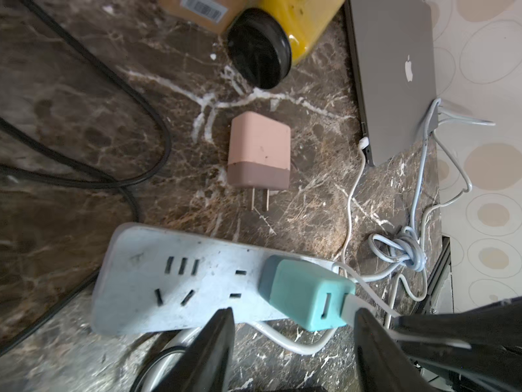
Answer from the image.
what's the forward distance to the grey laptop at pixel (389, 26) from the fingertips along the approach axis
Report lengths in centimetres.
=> It's 30.9cm.
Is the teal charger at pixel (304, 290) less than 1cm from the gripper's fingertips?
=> no
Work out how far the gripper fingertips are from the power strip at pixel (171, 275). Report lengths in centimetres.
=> Roughly 6.1cm.
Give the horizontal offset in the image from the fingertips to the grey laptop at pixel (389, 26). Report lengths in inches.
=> Probably 5.4in right.
